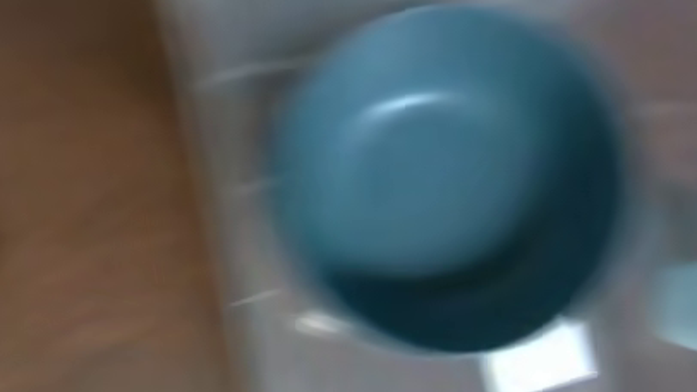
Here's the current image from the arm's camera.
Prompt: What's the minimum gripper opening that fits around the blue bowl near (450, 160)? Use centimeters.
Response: approximately 17.3 cm

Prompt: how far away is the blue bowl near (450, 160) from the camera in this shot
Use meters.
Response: approximately 0.333 m

